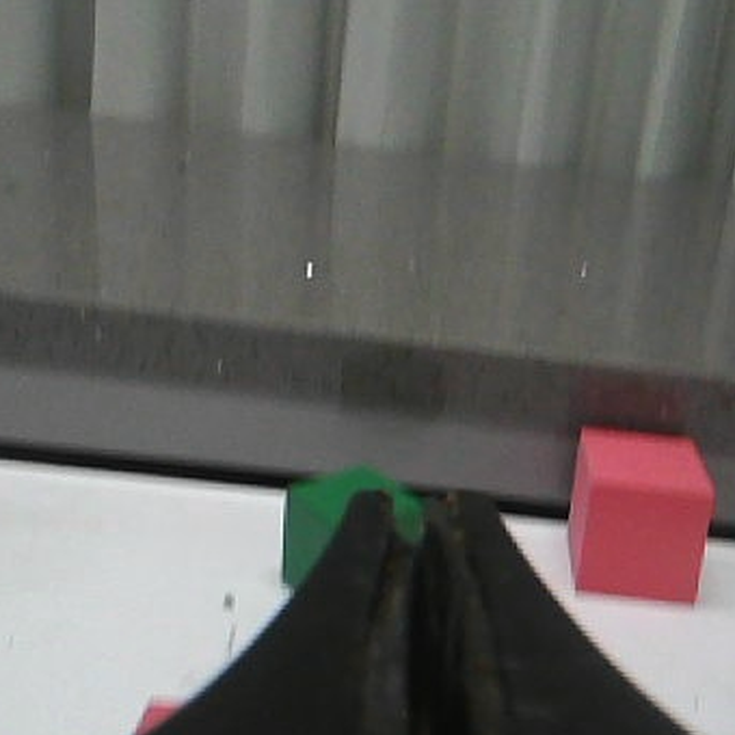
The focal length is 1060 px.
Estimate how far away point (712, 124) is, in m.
1.185
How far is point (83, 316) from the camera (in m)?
0.579
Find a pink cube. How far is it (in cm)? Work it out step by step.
Location: (643, 489)
Edges: (632, 594), (650, 435)
Size in the image = sqrt((650 - 632)^2 + (594 - 435)^2) = 160 px
Physical size: about 8.3 cm
Distance = focal length * physical size / size in the image = 1060 * 8.3 / 160 = 55.0 cm
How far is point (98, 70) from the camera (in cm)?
118.8
